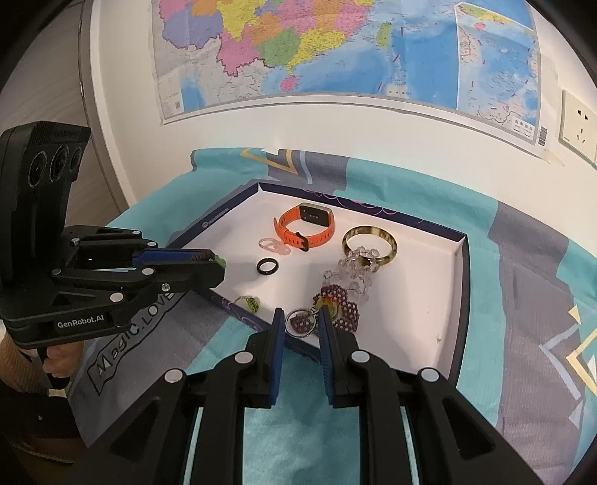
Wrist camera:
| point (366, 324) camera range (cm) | 18.1 |
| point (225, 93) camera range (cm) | 38.7 |
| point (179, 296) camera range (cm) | 21.9 |
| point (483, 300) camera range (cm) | 17.8 |
